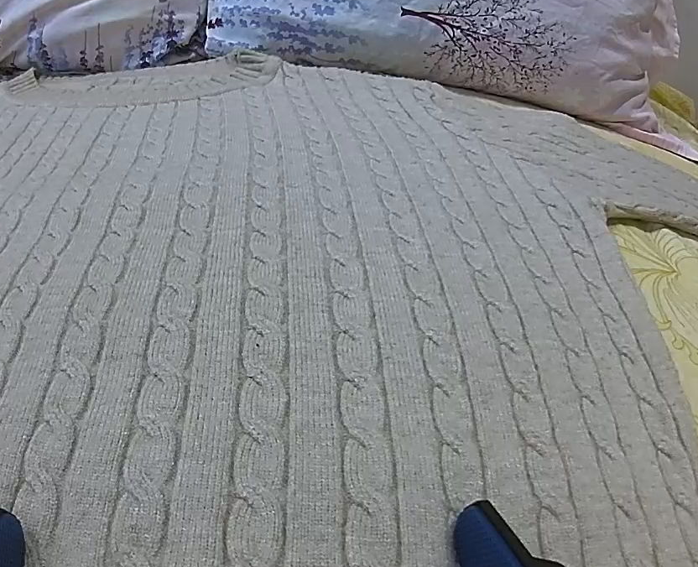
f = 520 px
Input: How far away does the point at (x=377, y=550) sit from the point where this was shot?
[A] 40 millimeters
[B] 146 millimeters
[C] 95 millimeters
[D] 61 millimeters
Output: C
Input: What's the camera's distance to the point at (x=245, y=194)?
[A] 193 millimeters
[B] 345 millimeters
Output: A
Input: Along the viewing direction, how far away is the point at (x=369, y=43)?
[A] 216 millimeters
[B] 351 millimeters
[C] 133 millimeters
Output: B
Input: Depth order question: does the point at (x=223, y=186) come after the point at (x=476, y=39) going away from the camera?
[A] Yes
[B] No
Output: B
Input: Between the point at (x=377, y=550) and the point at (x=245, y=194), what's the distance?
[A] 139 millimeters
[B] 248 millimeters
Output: A
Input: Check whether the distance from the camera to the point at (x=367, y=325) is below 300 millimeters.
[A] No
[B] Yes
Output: B
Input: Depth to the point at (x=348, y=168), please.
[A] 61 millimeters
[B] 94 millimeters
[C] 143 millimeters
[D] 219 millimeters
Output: D
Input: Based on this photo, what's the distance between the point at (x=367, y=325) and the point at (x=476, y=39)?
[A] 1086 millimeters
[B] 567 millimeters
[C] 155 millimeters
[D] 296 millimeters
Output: D
